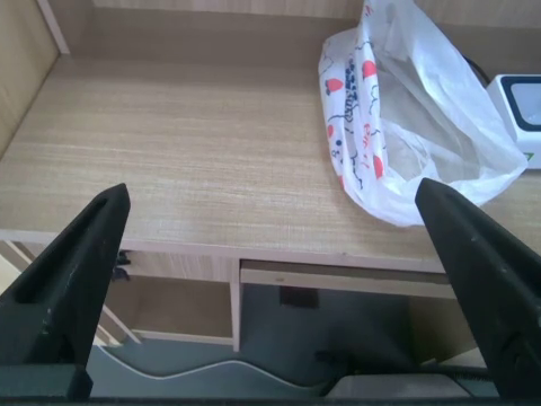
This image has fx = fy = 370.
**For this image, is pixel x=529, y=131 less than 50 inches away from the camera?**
yes

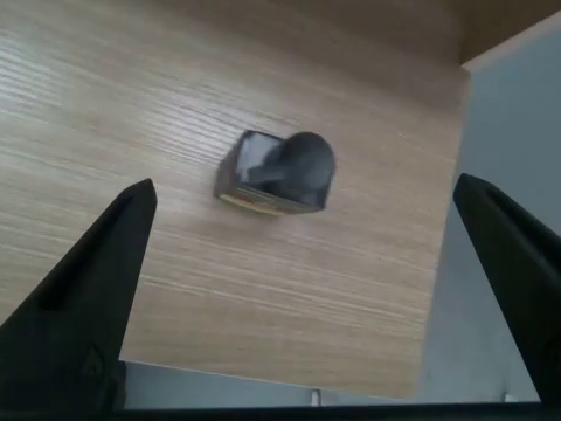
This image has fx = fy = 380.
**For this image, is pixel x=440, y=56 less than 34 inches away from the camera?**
yes

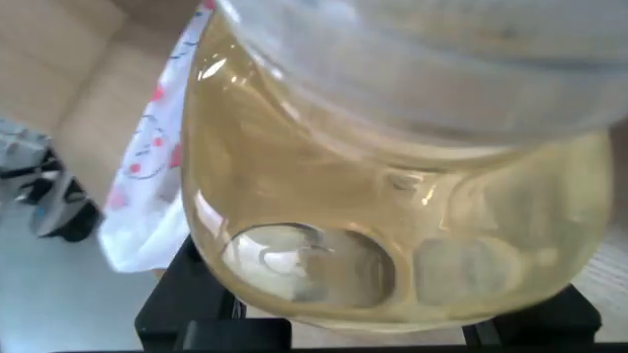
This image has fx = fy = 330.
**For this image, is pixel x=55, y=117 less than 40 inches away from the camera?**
yes

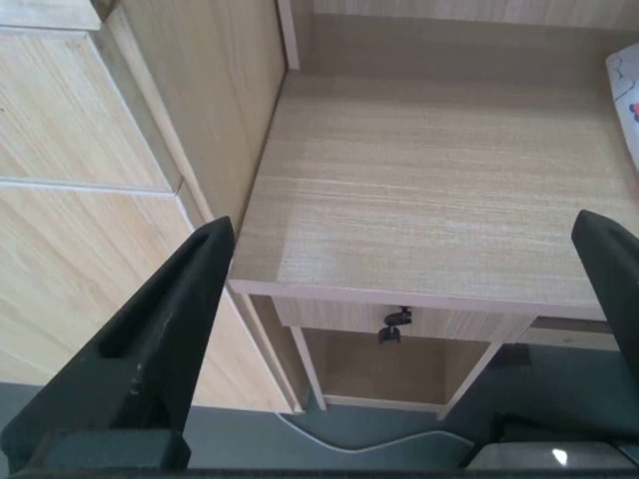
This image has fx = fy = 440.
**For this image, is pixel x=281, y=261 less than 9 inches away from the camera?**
no

